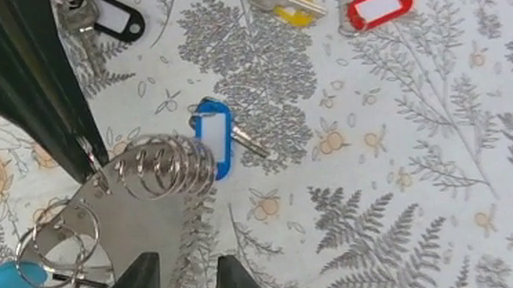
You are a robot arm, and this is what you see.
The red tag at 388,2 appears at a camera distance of 35.1cm.
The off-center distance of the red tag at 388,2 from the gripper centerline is 13.0cm right.
